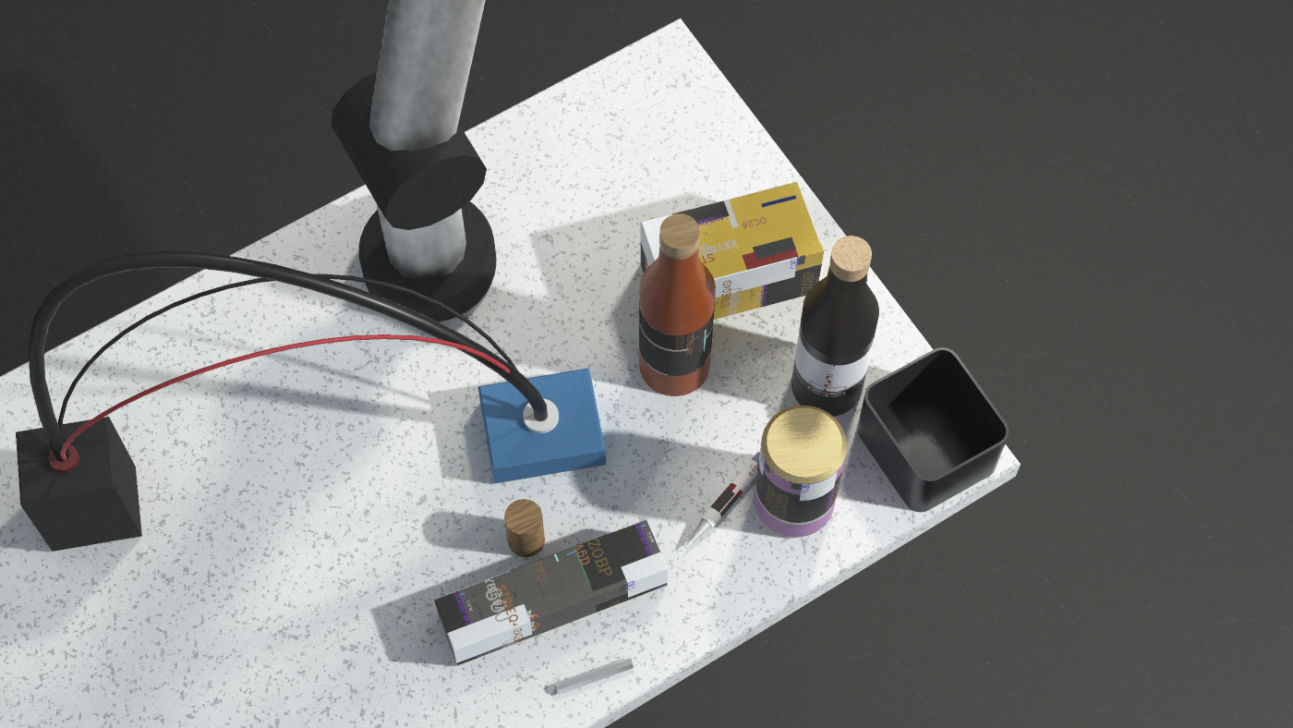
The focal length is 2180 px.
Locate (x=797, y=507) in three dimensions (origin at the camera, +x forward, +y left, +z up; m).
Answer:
(1.711, -0.118, -0.113)

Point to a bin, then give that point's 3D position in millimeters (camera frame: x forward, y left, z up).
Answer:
(932, 429), at (1813, -237, -54)

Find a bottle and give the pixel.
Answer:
(837, 332)

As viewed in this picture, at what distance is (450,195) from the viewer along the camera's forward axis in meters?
1.700

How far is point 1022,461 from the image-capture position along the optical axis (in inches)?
100.99

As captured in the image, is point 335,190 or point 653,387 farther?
point 335,190

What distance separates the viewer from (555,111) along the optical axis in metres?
1.948

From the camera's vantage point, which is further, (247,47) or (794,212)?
(247,47)

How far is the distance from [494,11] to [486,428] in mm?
1174

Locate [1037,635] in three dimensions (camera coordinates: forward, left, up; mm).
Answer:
(2473, -443, -307)

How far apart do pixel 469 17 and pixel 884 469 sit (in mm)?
527

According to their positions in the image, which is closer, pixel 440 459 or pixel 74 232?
pixel 440 459

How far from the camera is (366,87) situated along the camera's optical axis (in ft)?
5.504

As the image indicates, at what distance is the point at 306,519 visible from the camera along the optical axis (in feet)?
5.836

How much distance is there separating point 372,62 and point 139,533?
1162mm

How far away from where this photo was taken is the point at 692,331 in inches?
67.80

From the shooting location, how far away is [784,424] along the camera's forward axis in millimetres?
1684

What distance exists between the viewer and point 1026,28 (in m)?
2.827

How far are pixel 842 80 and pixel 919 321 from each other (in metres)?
0.352
